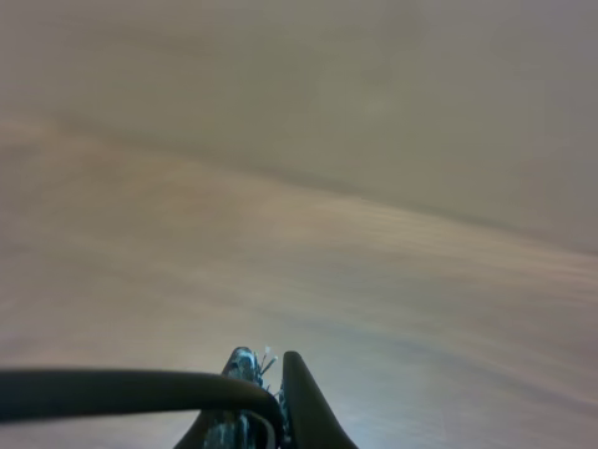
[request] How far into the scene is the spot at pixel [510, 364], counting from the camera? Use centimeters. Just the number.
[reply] 33.5
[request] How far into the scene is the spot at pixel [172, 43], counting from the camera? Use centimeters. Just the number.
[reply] 37.0
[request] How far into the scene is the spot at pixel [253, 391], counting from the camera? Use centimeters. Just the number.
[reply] 7.2
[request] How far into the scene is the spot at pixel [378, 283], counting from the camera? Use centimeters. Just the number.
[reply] 37.5
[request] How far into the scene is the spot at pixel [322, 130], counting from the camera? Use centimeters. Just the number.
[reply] 40.4
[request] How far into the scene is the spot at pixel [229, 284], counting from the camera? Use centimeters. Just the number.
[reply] 36.0
